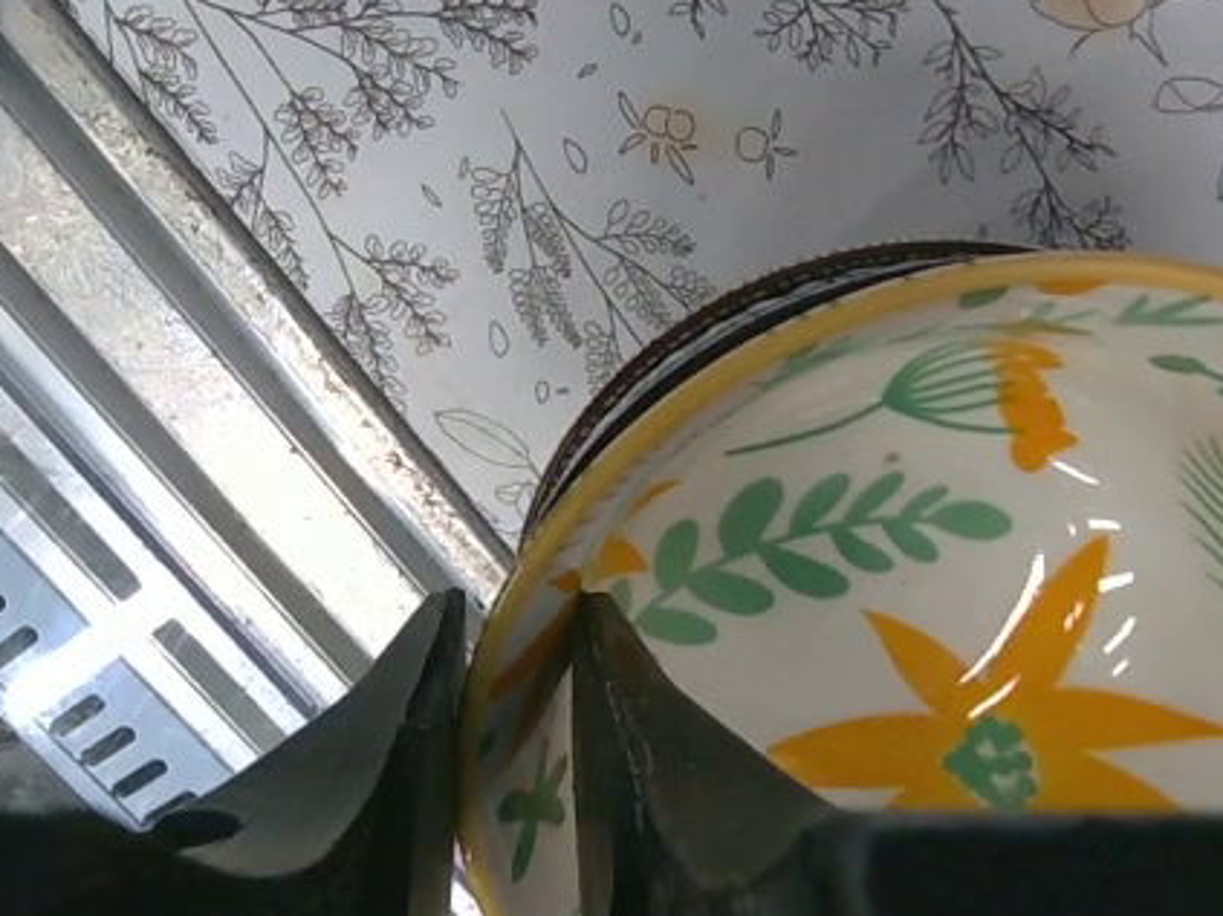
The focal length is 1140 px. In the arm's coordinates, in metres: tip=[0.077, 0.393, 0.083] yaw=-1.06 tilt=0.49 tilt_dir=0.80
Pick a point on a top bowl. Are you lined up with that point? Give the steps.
Top bowl: at (932, 553)
Where the gripper would land: (516, 605)
Gap right in the picture ≈ 0.058 m
Gap up in the picture ≈ -0.004 m
Picture right, in the arm's axes = (cos(yaw), sin(yaw)) = (cos(-1.06), sin(-1.06)) = (0.489, -0.872)
Picture up, in the arm's axes = (-sin(yaw), cos(yaw)) = (0.872, 0.489)
Move = gap right × picture right + gap up × picture up = 0.058 × (0.489, -0.872) + (-0.004) × (0.872, 0.489) = (0.025, -0.053) m
New position = tip + move = (0.077, 0.393) + (0.025, -0.053) = (0.102, 0.340) m
Distance to move = √(0.025² + (-0.053)²) = 0.059 m
Lined up (within 0.02 m)? 0.059 ≥ 0.02, so no
